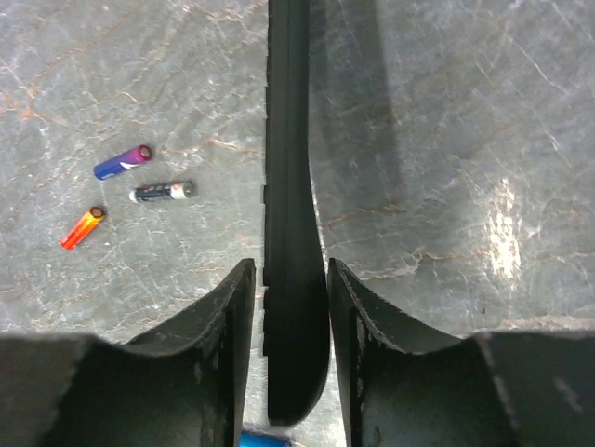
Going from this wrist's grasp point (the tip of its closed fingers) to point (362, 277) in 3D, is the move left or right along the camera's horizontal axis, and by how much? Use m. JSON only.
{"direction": "right", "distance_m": 0.036}

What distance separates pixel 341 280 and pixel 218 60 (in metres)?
0.143

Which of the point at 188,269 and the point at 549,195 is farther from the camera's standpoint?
the point at 188,269

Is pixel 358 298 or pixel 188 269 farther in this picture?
pixel 188 269

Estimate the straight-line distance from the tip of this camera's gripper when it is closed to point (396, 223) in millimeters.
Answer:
58

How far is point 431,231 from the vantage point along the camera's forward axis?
166 mm

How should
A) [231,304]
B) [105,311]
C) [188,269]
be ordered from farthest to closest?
[105,311] → [188,269] → [231,304]

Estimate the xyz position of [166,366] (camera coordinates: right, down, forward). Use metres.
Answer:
(-0.017, 0.018, 0.047)

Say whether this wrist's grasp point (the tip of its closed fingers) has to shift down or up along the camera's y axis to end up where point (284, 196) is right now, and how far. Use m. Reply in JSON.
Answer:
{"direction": "up", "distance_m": 0.028}

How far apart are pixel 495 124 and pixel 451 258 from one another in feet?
0.198

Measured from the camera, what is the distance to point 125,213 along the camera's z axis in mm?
240

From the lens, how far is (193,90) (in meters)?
0.204

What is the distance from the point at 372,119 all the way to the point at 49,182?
9.37 inches

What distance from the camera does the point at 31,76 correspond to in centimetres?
25.4

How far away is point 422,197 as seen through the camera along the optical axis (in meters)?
0.166

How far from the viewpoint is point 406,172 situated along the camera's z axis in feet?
0.547

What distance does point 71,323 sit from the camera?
0.283 meters

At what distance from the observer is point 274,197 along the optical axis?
130 mm

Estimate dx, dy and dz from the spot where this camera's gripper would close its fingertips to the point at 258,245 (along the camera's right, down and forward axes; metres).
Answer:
(-0.019, -0.006, 0.055)

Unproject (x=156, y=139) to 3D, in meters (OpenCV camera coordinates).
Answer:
(-0.084, -0.051, 0.219)

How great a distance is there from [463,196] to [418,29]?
7.5 cm

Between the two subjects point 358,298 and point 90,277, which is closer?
point 358,298

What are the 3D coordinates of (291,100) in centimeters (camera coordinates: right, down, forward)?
(-0.2, -4.6, 13.5)

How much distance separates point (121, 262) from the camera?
0.249m

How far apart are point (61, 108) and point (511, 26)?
268mm

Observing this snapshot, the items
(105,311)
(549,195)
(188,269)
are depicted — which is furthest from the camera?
(105,311)

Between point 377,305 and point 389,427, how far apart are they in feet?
0.111
